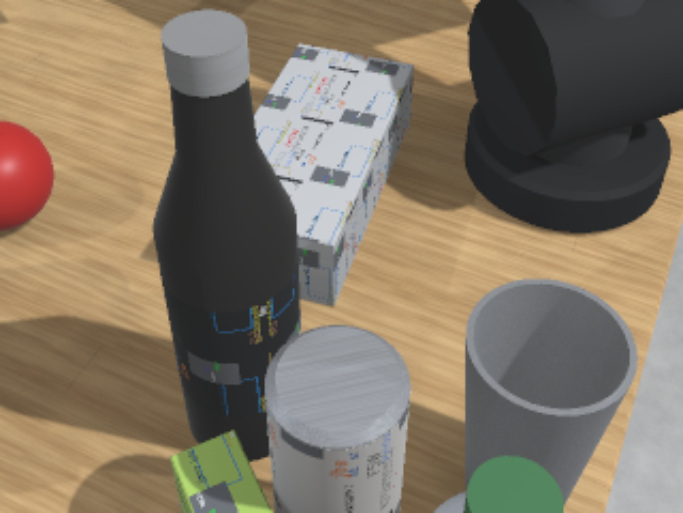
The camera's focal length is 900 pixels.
I'm trying to tell which is farther from the camera, pixel (x=551, y=437) or pixel (x=302, y=118).
A: pixel (x=551, y=437) B: pixel (x=302, y=118)
-> B: pixel (x=302, y=118)
Give me the range from the camera to pixel (x=556, y=67).
A: 19.0 in B: 39.9 in
-> A: 19.0 in
Taking depth into account, what's the distance between pixel (x=526, y=464) and pixel (x=551, y=437)?
A: 1.0 in B: 2.6 in C: 4.1 in D: 1.6 in
-> B: 2.6 in
i need the depth for pixel (x=498, y=377)
A: 35.9 in B: 16.8 in C: 7.9 in D: 76.6 in
-> B: 16.8 in
Of pixel (x=526, y=464) and pixel (x=355, y=225), which sits deeper in the scene?
A: pixel (x=355, y=225) B: pixel (x=526, y=464)
-> A: pixel (x=355, y=225)
Give the depth of pixel (x=348, y=482) relative to the camera.
A: 6.4 in B: 3.1 in C: 13.1 in
-> C: 13.1 in
